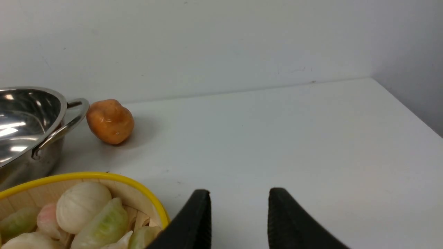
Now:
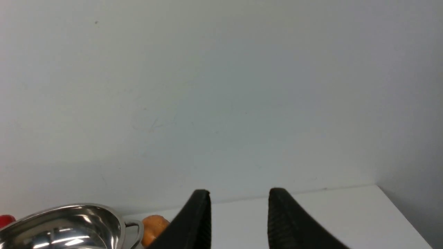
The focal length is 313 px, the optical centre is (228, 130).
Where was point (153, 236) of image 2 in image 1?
[102, 119]
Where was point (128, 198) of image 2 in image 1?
[79, 89]
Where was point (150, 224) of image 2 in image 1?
[100, 105]
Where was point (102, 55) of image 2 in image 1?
out of view
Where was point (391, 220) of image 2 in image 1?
[390, 109]
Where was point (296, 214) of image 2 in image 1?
on the gripper
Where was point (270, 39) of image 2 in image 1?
out of view
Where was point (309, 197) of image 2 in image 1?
[294, 90]
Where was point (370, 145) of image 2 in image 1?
[372, 26]
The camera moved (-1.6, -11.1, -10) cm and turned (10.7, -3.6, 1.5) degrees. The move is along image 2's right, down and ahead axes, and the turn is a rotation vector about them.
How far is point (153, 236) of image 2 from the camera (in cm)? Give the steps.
Match in image 1: (102, 119)
Lens distortion: small
Without the rotation = (102, 119) rotated by (-10.7, 3.6, -1.5) degrees = (124, 180)
Disparity in y = 180 − 236 = -56 px
Pixels from centre = 180 − 130 = 50 px
Depth = (focal length × move down − pixels from centre × move ahead) ÷ disparity = (313 × (-11.1) − 50 × (-10)) ÷ (-56) = (-3474.3 − (-500)) ÷ (-56) = -2974.3 ÷ (-56) = 53.1 cm
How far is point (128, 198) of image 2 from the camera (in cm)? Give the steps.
Match in image 1: (79, 89)
Lens distortion: small
Without the rotation = (79, 89) rotated by (-10.7, 3.6, -1.5) degrees = (103, 152)
Disparity in y = 152 − 198 = -46 px
Pixels from centre = 152 − 130 = 22 px
Depth = (focal length × move down − pixels from centre × move ahead) ÷ disparity = (313 × (-11.1) − 22 × (-10)) ÷ (-46) = (-3474.3 − (-220)) ÷ (-46) = -3254.3 ÷ (-46) = 70.7 cm
